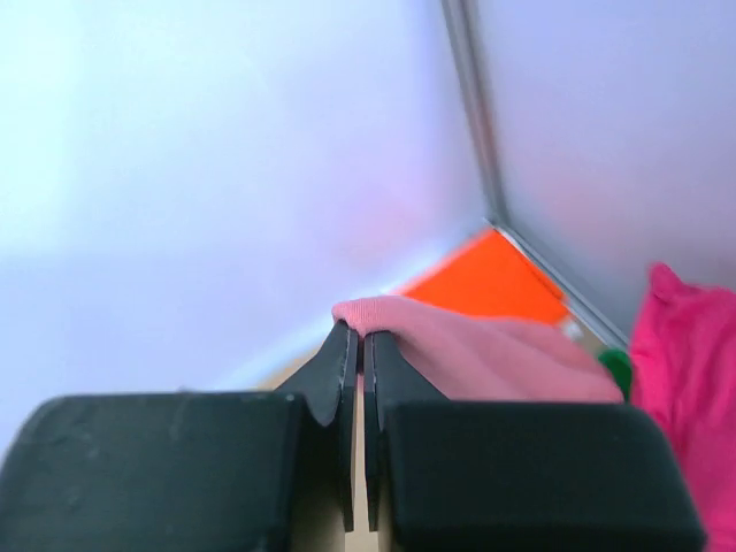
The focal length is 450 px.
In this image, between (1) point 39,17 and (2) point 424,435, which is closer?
(2) point 424,435

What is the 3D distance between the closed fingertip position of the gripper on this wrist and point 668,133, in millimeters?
375

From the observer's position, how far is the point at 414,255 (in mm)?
804

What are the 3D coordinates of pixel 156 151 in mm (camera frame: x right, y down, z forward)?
(-249, -145, 523)

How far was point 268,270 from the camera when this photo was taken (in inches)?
27.47

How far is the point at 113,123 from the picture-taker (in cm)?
48.6

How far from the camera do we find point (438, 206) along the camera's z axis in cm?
75.1

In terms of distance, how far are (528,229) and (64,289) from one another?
71.7 centimetres

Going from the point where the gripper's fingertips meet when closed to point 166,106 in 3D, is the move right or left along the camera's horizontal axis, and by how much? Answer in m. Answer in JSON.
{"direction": "left", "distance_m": 0.223}

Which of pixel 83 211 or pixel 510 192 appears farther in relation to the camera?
pixel 510 192

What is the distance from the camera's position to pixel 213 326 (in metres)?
0.725

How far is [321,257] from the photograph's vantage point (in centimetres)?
72.1

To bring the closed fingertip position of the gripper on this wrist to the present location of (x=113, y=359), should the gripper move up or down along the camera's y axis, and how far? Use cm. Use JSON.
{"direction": "down", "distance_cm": 11.1}

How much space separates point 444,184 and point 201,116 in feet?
1.240

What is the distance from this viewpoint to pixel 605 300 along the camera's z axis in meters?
0.675

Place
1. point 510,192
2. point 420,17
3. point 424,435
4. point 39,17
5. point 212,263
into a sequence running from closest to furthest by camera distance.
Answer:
1. point 424,435
2. point 39,17
3. point 420,17
4. point 212,263
5. point 510,192

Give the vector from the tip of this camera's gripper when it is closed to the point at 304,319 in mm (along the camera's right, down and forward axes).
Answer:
(-113, 59, 647)

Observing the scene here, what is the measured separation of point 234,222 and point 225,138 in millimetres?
122

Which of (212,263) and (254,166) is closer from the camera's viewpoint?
(254,166)

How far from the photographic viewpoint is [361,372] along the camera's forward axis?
10.0 centimetres

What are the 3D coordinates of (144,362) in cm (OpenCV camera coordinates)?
(-36.1, 14.0, 71.7)

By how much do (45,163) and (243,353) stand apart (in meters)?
0.422

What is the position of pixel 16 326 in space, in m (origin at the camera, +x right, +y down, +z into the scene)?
(-0.470, 0.067, 0.593)

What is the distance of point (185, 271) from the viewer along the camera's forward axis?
641 mm

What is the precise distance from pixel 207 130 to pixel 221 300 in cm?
27.2

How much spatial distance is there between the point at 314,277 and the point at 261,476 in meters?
0.716

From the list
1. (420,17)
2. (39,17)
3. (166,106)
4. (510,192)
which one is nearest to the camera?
(39,17)
